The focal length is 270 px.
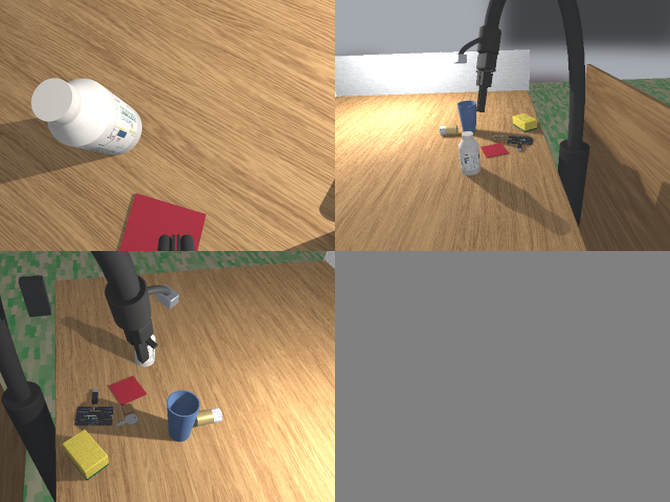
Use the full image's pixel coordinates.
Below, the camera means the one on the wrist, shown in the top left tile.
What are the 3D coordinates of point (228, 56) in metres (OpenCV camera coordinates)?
(0.063, -0.071, 0.282)

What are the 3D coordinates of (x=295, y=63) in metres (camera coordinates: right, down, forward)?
(0.126, -0.062, 0.266)

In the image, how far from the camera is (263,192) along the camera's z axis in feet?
0.823

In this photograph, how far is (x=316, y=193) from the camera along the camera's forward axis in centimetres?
24.1

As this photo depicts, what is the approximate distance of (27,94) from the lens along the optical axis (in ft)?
1.067

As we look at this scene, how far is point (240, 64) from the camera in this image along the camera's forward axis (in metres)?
0.278

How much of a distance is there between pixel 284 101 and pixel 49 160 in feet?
0.828

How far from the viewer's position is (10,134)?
319mm

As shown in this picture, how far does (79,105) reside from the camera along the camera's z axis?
7.54 inches

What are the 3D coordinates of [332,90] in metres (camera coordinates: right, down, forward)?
(0.156, -0.033, 0.254)

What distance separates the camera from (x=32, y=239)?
0.290 m

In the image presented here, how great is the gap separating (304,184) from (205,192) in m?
0.090

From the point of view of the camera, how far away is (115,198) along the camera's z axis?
0.279m

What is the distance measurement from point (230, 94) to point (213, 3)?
0.342 ft

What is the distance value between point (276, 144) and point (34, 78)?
0.911 feet

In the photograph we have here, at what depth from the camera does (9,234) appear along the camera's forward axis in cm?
29.6
